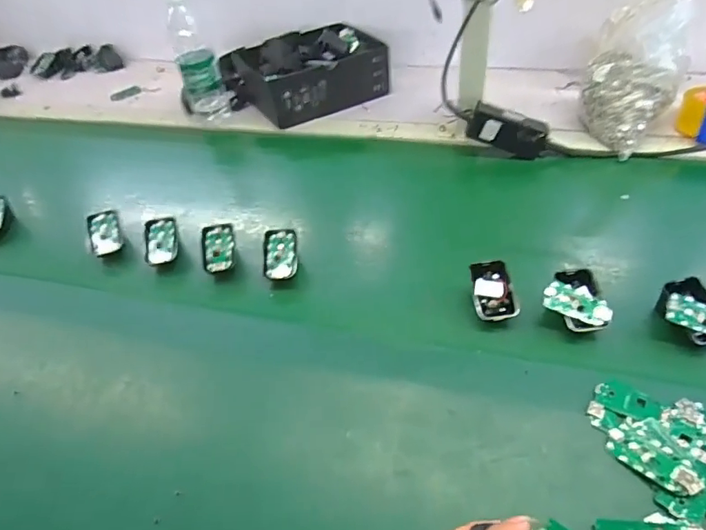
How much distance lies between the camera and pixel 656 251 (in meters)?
0.725

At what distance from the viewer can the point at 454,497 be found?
1.373 ft

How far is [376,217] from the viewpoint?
36.01 inches

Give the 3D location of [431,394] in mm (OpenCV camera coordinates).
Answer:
(79, 129, 486)

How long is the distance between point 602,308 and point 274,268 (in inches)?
14.82

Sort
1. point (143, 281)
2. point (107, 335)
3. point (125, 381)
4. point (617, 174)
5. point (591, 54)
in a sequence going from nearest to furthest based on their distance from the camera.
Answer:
point (125, 381) → point (107, 335) → point (143, 281) → point (617, 174) → point (591, 54)

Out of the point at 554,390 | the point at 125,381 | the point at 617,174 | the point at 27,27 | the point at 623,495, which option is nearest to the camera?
the point at 623,495

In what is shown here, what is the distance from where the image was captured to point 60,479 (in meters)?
0.459

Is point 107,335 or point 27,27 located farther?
point 27,27

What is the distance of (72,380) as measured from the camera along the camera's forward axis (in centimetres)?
53.1

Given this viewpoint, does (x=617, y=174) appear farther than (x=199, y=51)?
No

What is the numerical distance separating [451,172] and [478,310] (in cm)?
38.5

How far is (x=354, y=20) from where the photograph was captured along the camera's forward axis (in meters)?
1.073

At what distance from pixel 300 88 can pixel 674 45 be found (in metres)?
0.554

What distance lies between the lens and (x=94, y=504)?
0.443 metres

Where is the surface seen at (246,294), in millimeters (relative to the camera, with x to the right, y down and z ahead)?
(-136, 37, 620)

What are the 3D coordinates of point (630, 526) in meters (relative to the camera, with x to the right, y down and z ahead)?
(0.218, 0.205, 0.381)

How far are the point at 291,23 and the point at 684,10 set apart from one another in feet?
2.443

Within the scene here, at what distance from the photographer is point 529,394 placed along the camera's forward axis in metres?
0.474

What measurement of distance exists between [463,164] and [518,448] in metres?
0.526

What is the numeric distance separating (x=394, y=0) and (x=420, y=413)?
35.94 inches

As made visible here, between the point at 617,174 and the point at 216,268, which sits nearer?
the point at 216,268

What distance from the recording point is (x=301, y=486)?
17.78 inches
